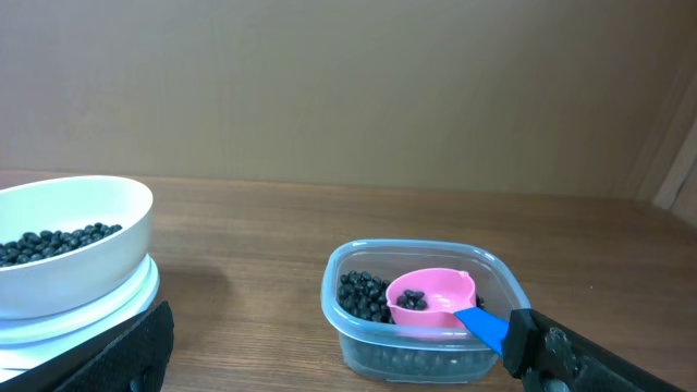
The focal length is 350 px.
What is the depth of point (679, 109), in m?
0.566
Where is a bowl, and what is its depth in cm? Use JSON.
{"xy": [51, 284], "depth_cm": 25.6}
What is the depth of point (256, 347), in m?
0.311
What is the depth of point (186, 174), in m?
0.642
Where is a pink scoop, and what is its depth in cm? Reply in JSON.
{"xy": [447, 283], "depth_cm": 32.1}
